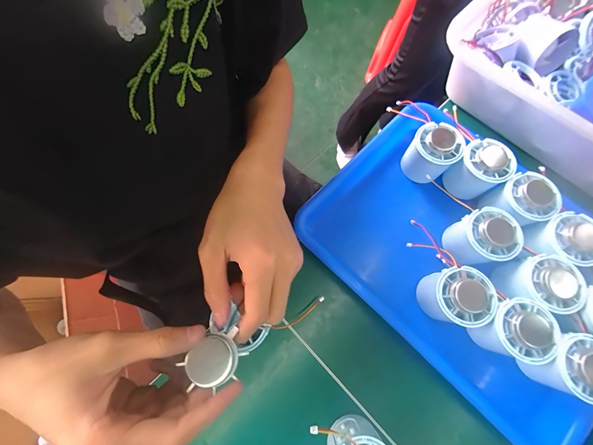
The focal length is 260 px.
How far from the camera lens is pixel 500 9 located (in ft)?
1.06

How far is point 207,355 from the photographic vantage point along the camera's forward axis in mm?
170

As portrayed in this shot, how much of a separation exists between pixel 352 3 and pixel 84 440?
6.512 ft

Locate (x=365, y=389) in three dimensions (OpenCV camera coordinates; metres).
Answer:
(0.073, 0.177, 0.273)

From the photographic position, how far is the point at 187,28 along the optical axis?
16.9 cm

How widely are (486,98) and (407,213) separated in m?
0.17

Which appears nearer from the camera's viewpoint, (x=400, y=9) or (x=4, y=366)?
(x=4, y=366)

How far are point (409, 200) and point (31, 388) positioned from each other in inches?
14.61

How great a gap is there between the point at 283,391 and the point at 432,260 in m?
0.22

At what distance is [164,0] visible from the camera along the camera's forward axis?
0.504 feet

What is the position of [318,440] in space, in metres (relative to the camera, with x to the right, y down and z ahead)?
(0.022, 0.219, 0.258)

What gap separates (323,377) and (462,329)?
0.532ft

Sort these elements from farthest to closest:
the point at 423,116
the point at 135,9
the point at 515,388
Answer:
the point at 423,116, the point at 515,388, the point at 135,9

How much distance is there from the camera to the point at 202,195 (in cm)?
30.3

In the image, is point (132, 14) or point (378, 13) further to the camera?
point (378, 13)

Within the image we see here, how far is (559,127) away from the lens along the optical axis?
27.2 cm

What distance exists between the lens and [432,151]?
289mm

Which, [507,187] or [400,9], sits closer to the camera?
[507,187]

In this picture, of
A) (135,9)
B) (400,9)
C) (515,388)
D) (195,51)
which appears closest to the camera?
(135,9)

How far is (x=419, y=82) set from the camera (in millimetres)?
635

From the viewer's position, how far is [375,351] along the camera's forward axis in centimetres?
29.2

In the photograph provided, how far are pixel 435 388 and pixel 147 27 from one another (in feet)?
1.32

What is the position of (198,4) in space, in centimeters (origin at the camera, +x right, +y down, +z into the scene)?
(-6.2, -13.8, 16.3)
